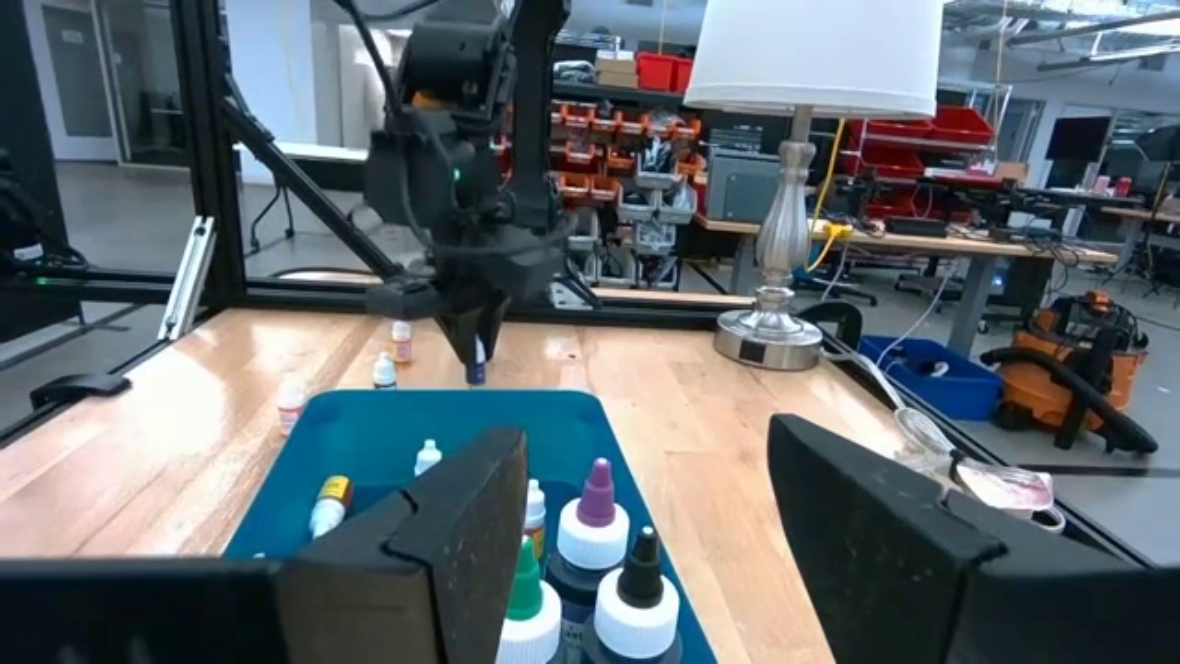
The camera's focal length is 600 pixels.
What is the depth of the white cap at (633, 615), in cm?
19.0
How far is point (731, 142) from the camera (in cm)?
242.9
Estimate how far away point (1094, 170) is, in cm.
293.7
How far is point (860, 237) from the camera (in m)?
2.338
